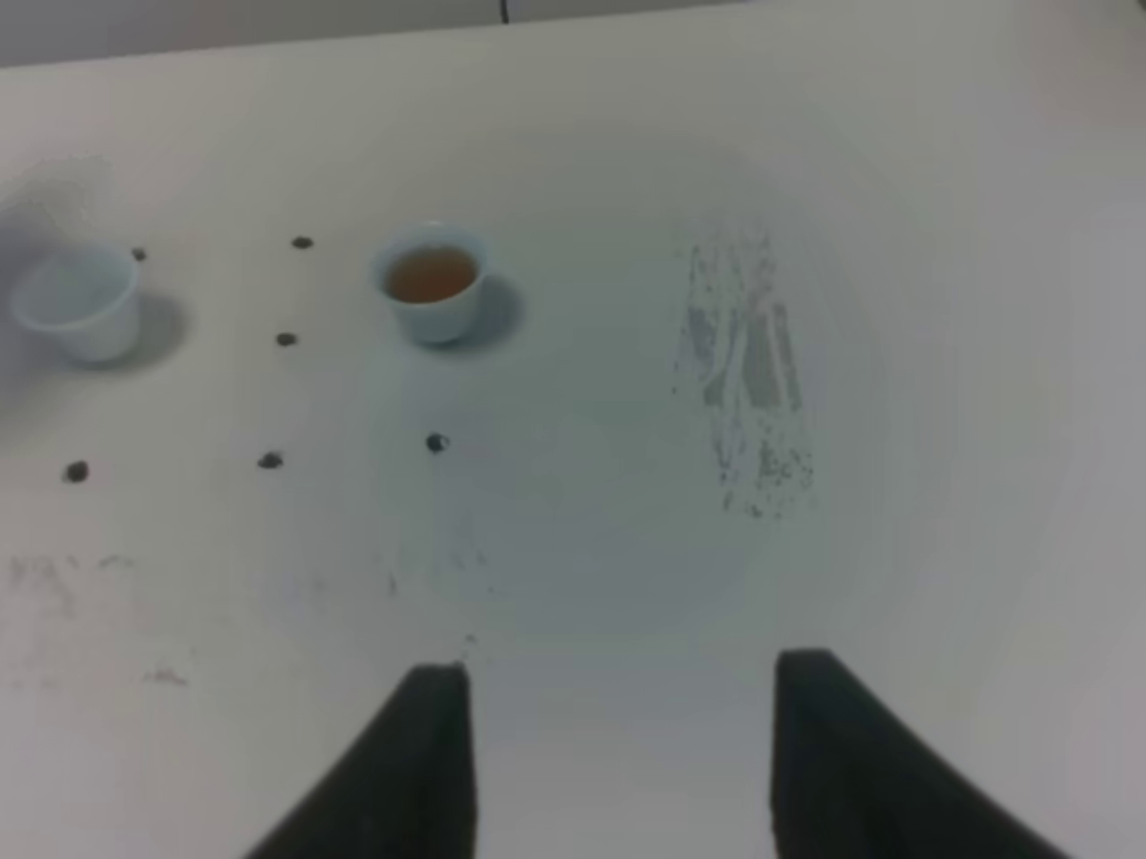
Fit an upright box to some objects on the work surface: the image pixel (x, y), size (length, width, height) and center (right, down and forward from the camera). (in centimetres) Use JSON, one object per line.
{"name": "white cup", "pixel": [448, 321], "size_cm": [5.2, 4.6, 4.3], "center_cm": [-6.2, -6.1, 50.0]}

